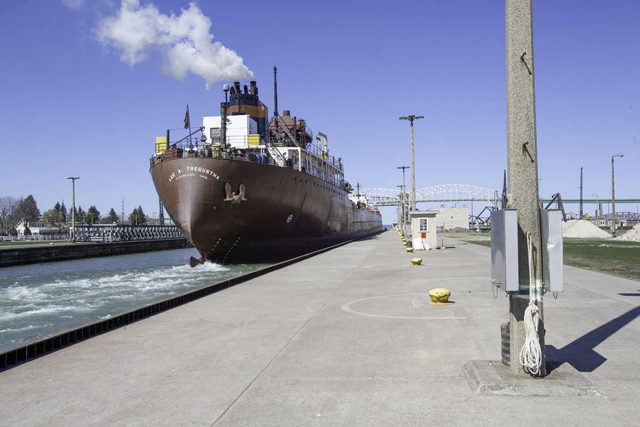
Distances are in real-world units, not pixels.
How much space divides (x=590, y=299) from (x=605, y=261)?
40.8ft

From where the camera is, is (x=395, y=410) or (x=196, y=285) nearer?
(x=395, y=410)

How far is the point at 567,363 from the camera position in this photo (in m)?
5.55

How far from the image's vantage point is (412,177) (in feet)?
121

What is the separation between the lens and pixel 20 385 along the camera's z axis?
5.44 metres

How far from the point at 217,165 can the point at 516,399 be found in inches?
801

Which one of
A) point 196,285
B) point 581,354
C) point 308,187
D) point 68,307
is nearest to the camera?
point 581,354

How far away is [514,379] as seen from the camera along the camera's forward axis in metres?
4.95

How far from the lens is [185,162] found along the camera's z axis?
918 inches

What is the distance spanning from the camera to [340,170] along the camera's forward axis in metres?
51.3

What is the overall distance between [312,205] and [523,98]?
92.1 ft

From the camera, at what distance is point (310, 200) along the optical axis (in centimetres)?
3256

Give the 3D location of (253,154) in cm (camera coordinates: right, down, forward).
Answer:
(-345, -305, 2538)

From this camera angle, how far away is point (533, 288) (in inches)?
196

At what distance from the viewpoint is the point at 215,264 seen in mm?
26359

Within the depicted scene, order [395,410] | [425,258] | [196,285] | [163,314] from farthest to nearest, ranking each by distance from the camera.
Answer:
[425,258] > [196,285] > [163,314] > [395,410]

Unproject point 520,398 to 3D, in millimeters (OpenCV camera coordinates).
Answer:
(1902, 1755, 4621)

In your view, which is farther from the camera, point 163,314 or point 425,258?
point 425,258

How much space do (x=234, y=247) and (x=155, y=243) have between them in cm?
3384

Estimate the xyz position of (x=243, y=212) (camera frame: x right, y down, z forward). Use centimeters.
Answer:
(-381, -5, 2444)

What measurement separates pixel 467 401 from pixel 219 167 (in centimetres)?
2013

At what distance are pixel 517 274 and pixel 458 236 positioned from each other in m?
66.8

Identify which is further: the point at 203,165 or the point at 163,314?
the point at 203,165
